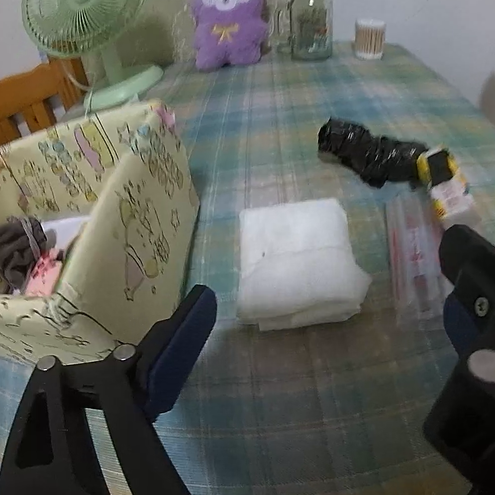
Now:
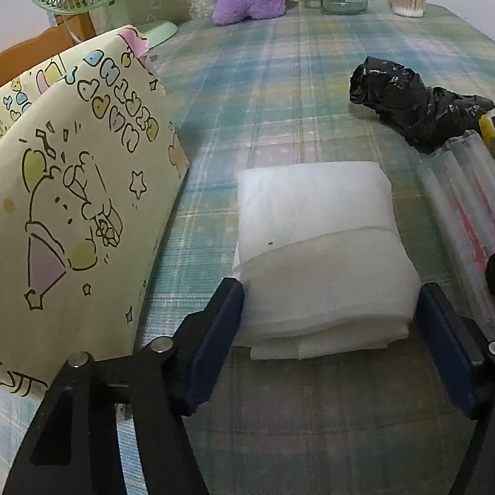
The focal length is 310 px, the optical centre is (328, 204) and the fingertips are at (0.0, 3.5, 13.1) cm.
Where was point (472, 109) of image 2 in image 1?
[409, 153]
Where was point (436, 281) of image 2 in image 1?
[381, 276]
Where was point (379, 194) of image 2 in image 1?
[337, 223]
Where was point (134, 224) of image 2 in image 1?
[175, 247]
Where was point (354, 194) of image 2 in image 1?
[322, 221]
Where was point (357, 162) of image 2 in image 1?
[323, 200]
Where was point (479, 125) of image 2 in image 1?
[416, 163]
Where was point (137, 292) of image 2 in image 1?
[177, 294]
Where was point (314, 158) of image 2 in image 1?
[293, 195]
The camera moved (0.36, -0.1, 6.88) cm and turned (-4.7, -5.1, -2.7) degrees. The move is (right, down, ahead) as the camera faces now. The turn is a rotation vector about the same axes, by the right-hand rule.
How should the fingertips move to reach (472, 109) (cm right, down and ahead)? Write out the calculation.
Same point in image 1: (409, 153)
Lens distortion: too large to triangulate
Depth by eye ≈ 16.8 cm
Right of the camera ≈ 8.8 cm
Down from the camera ≈ -5.7 cm
Offset = (right, down, depth) - fingertips = (8.8, -5.7, 16.8) - (0.0, 3.5, 13.1) = (8.8, -9.2, 3.7) cm
Would closing now pinch that exact spot? no
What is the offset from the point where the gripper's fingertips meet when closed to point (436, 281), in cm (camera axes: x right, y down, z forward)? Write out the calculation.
Same point in image 1: (381, 276)
Lens distortion: too large to triangulate
Depth by eye ≈ 12.8 cm
Right of the camera ≈ 4.8 cm
Down from the camera ≈ 3.4 cm
Offset = (right, down, depth) - fingertips = (4.8, 3.4, 12.8) - (0.0, 3.5, 13.1) = (4.8, -0.1, -0.3) cm
Would closing now pinch that exact spot? maybe
